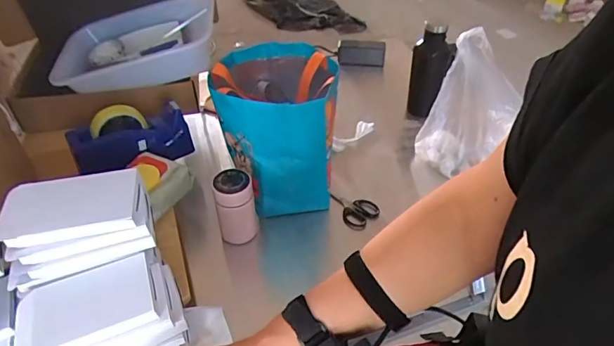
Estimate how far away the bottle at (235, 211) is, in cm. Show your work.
Endpoints: (229, 168), (242, 244)
Physical size ≈ 13.0 cm
Size in pixels = √((242 − 229)² + (244 − 168)²) = 77 px
Focal length ≈ 440 px
Distance from the camera = focal length × physical size / size in pixels = 440 × 13.0 / 77 = 74.3 cm
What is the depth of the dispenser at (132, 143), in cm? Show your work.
Endpoints: (73, 158), (187, 125)
Physical size ≈ 21.6 cm
Size in pixels = √((187 − 73)² + (158 − 125)²) = 119 px
Distance from the camera = focal length × physical size / size in pixels = 440 × 21.6 / 119 = 79.9 cm
